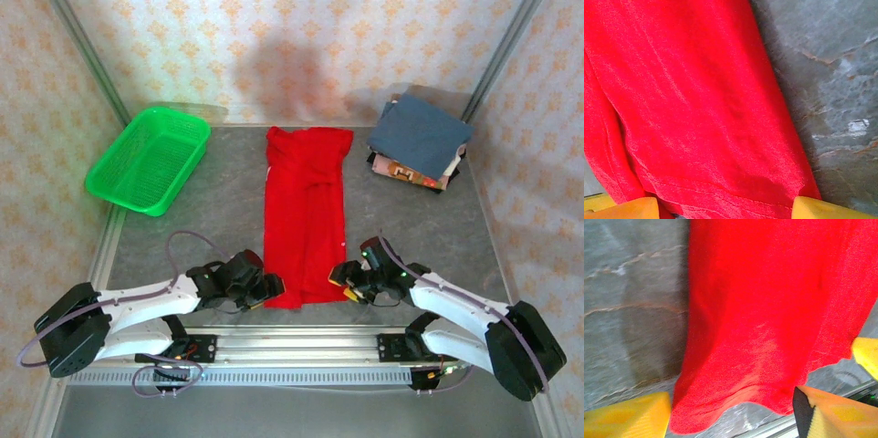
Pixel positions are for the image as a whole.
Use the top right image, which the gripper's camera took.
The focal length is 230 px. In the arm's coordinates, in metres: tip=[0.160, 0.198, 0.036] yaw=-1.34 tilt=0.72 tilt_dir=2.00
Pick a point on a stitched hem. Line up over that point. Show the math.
Stitched hem: at (727, 199)
Where the gripper would land: (748, 183)
Error right in the picture ≈ -0.009 m
Error up in the picture ≈ -0.016 m
Picture right, in the arm's axes = (cos(yaw), sin(yaw)) = (cos(-1.34), sin(-1.34)) = (0.229, -0.973)
Picture up, in the arm's axes = (-sin(yaw), cos(yaw)) = (0.973, 0.229)
Move = error right × picture right + error up × picture up = -0.009 × (0.229, -0.973) + (-0.016) × (0.973, 0.229) = (-0.018, 0.005) m
Target = tip + move = (0.160, 0.198) + (-0.018, 0.005) = (0.142, 0.203) m
Distance to move = √((-0.018)² + 0.005²) = 0.019 m
Lined up before moving (within 0.02 m)? 0.019 < 0.02, so yes
